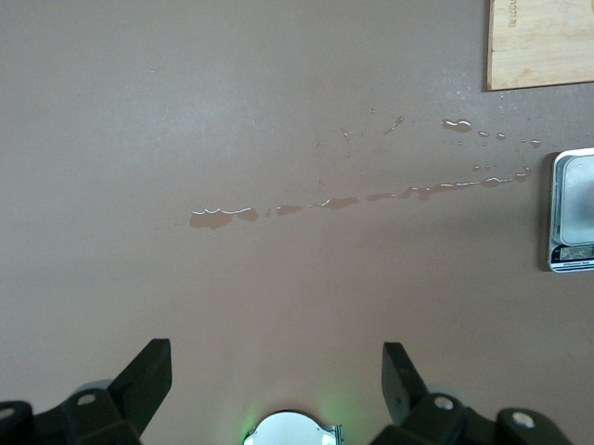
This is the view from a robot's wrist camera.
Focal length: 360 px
- the point at (311, 357) distance from viewpoint (cm): 69
- the point at (311, 357) to the point at (551, 257) dist (cm): 45
- distance camera to the point at (60, 27) (cm): 56
